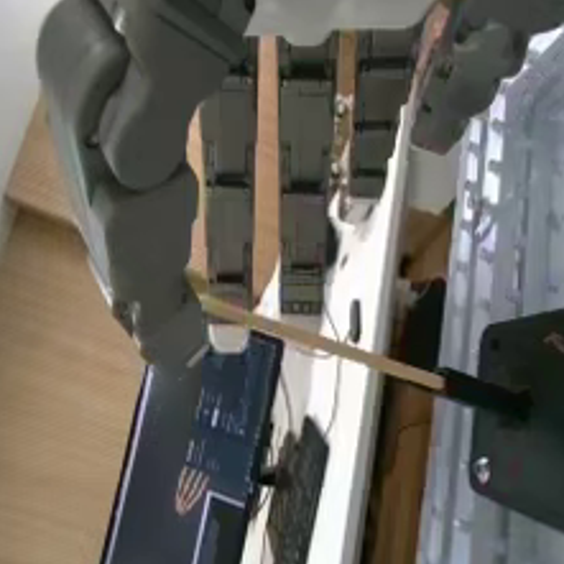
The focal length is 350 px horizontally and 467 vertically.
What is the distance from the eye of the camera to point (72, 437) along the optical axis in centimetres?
236.0

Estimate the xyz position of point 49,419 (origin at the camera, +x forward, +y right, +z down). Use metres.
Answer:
(2.362, -1.567, 0.701)

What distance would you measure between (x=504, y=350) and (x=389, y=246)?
1.348 feet

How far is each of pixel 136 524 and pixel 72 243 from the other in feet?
7.18

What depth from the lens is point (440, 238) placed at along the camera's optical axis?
1817 millimetres

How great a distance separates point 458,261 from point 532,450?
132 millimetres

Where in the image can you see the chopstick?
(340, 348)

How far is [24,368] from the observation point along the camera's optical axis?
2393 mm

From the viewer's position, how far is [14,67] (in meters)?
2.42

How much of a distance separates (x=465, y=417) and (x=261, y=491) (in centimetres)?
98.1

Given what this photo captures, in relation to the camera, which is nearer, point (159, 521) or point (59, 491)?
point (159, 521)

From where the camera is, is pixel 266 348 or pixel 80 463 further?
pixel 80 463

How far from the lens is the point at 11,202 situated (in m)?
2.46

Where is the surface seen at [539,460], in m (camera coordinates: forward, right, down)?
(0.150, 0.112, 0.059)

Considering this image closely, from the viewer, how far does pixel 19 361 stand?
2.40 metres

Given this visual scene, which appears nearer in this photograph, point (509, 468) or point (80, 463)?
point (509, 468)

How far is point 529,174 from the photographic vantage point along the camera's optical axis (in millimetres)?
234

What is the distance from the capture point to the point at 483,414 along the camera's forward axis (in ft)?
0.62
